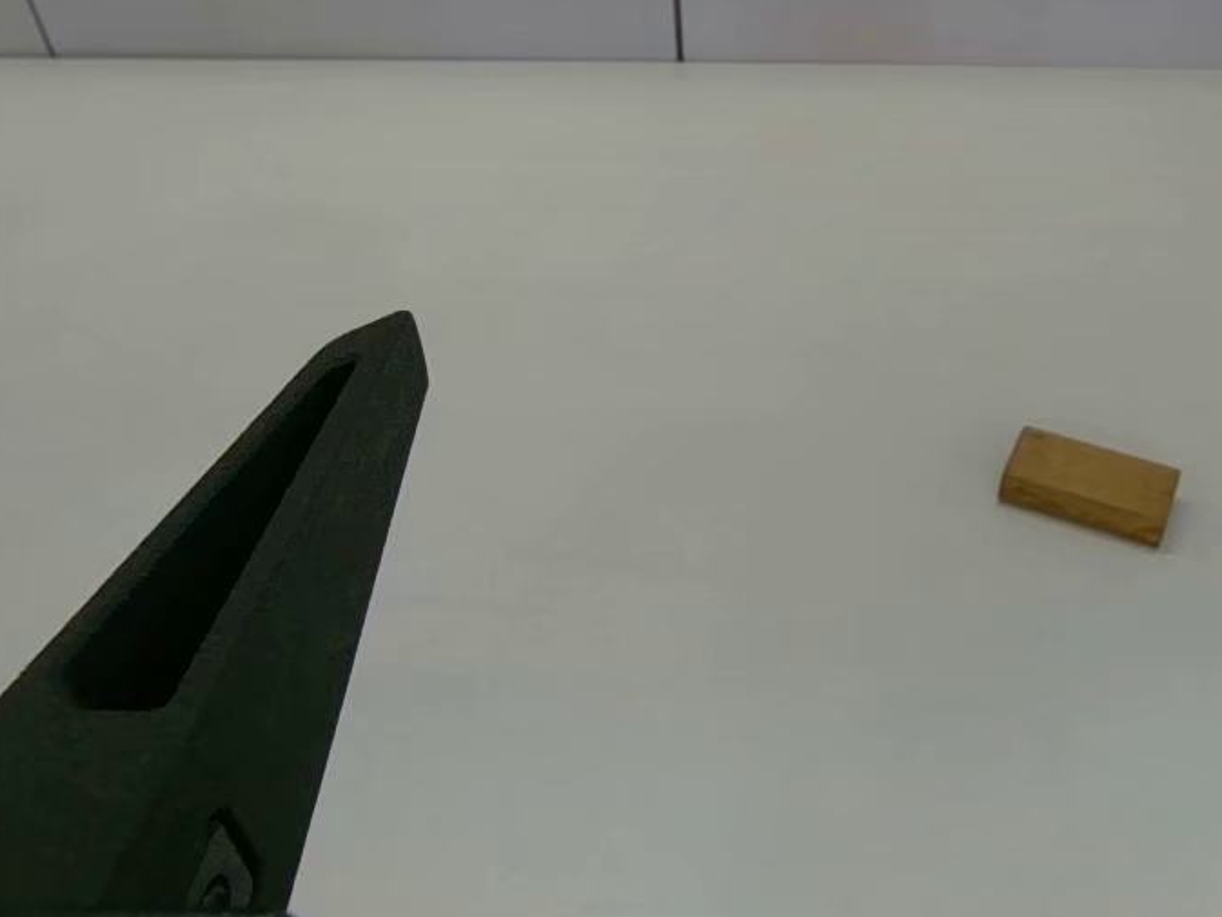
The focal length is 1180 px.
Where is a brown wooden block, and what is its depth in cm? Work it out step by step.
Location: (1088, 483)
Edges: (1008, 461), (1170, 509)
Size in the image = √((1170 − 1008)² + (509 − 461)²) = 169 px
Real size ≈ 5.8 cm
Distance from the camera = focal length × real size / size in the image = 1180 × 5.8 / 169 = 40.5 cm
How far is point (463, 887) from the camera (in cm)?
31.8
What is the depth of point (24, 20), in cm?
71.5
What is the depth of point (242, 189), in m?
0.61
